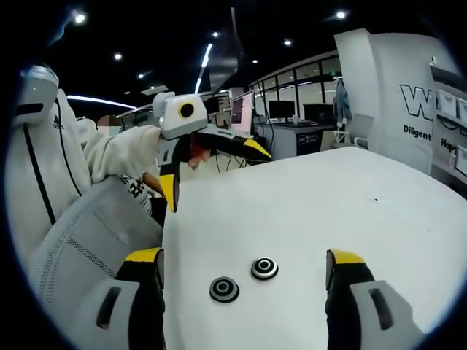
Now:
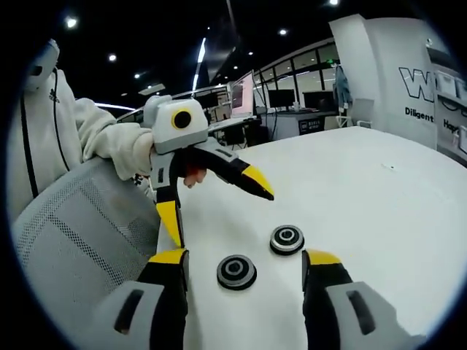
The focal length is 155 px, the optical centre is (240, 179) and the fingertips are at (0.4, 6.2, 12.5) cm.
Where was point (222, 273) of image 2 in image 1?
[213, 290]
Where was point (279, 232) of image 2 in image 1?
[258, 262]
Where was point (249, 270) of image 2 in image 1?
[233, 289]
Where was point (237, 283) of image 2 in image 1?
[225, 297]
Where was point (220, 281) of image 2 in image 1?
[212, 295]
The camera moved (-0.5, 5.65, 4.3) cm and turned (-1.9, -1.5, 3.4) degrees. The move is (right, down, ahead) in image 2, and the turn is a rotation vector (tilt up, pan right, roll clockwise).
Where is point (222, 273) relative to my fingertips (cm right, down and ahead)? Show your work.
Match in image 1: (213, 290)
Lens distortion: too large to triangulate
Depth by eye ≈ 14.3 cm
Right of the camera ≈ -2.0 cm
Down from the camera ≈ 10.1 cm
From the fingertips = (right, down, depth) − fingertips = (-2.0, 10.1, 14.3) − (0.4, 6.2, 12.5) = (-2.4, 3.9, 1.8) cm
Between the fingers? no
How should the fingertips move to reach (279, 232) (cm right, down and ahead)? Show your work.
Match in image 1: (258, 262)
Lens distortion: too large to triangulate
Depth by eye ≈ 18.4 cm
Right of the camera ≈ 4.9 cm
Down from the camera ≈ 6.7 cm
From the fingertips = (right, down, depth) − fingertips = (4.9, 6.7, 18.4) − (0.4, 6.2, 12.5) = (4.5, 0.5, 5.9) cm
Between the fingers? no
